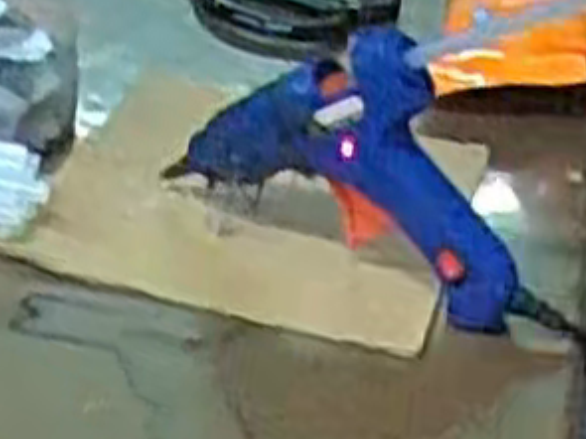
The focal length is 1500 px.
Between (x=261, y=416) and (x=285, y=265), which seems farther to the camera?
(x=285, y=265)

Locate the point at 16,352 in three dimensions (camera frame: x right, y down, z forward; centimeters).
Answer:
(-9.2, 4.5, 50.2)

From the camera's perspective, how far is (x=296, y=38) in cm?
76.3

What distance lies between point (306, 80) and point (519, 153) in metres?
0.160

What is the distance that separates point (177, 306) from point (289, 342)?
0.044 m

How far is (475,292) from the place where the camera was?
52.8 centimetres

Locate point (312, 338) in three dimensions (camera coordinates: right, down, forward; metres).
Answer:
(0.007, 0.042, 0.521)

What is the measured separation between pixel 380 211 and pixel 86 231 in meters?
0.113

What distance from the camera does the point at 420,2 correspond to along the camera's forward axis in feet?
2.643

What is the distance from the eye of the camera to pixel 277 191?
22.72 inches

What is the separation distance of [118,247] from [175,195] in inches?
1.80

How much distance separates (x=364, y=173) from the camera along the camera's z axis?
0.534 m

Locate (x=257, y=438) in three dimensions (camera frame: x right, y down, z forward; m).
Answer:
(-0.011, 0.069, 0.473)

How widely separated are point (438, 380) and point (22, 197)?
0.170m

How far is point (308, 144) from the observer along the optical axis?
53.7cm

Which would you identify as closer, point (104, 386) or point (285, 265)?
point (104, 386)

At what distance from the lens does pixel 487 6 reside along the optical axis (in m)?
0.782

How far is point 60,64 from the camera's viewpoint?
0.642 metres

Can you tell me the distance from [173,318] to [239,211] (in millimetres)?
75

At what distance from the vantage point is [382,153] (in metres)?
0.528
